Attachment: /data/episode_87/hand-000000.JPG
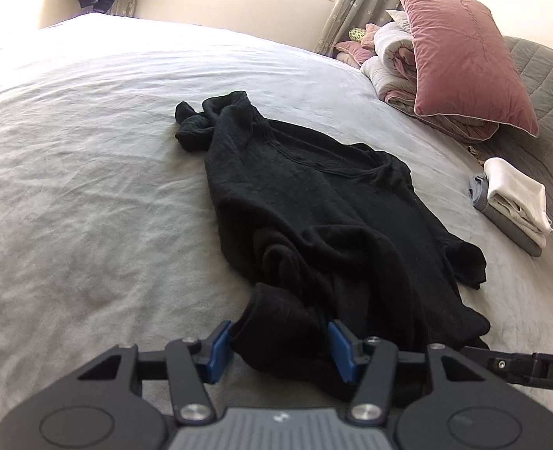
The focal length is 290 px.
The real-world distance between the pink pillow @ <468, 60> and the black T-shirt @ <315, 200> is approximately 0.76 metres.
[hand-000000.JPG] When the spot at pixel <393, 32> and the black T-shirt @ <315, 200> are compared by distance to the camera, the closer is the black T-shirt @ <315, 200>.
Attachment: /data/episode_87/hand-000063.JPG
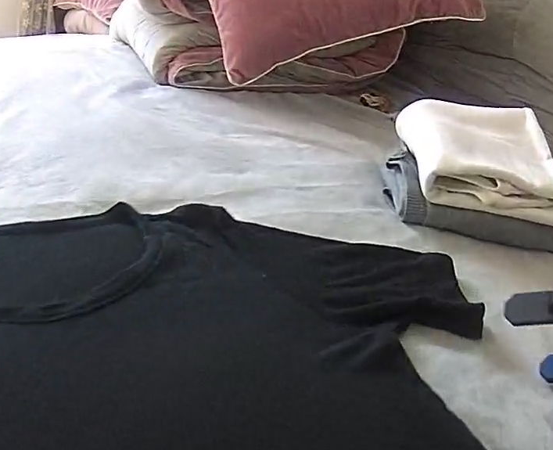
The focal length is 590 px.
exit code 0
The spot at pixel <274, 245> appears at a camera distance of 0.44 metres.
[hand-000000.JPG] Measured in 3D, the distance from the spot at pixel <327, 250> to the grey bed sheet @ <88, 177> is 0.21 metres.
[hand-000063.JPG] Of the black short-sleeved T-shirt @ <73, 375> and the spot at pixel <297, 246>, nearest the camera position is the black short-sleeved T-shirt @ <73, 375>.
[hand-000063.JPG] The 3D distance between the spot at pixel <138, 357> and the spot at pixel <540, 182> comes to 0.44 metres.
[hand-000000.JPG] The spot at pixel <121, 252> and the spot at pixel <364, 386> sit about 0.17 metres from each other.
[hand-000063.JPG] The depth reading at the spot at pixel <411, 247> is 0.50 metres.
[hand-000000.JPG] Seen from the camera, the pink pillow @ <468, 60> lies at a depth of 0.61 metres.
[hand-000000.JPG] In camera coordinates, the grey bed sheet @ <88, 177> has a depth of 0.22 metres.
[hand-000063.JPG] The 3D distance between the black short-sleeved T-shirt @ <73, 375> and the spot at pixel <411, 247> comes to 0.32 metres.
